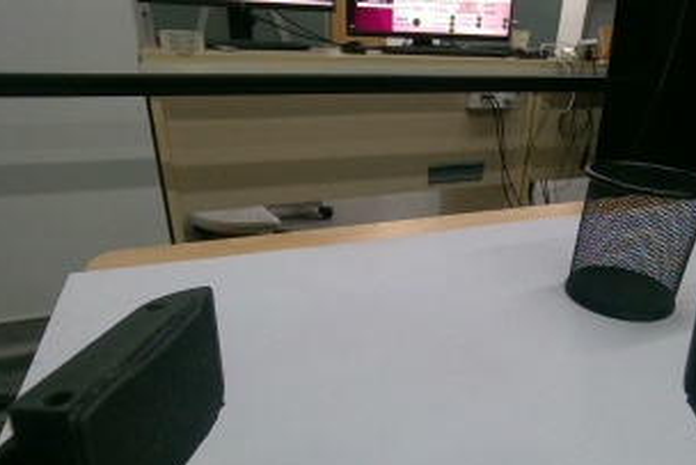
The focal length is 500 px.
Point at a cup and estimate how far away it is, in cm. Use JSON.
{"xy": [644, 205], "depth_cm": 32.6}
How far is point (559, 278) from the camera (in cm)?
42.3
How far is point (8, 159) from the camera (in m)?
1.17
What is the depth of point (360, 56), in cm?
144.5
